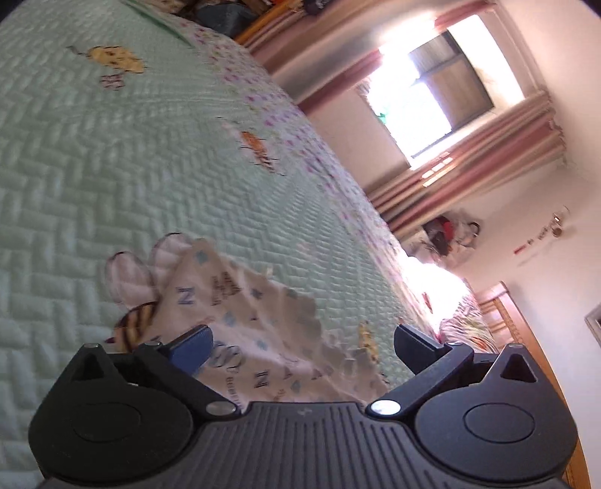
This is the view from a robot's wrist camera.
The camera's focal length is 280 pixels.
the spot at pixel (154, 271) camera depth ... 18.5 cm
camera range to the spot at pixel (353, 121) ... 204.8 cm
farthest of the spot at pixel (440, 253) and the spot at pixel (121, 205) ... the spot at pixel (440, 253)
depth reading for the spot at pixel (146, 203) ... 20.8 cm
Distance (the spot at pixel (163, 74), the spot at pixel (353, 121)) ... 200.1 cm
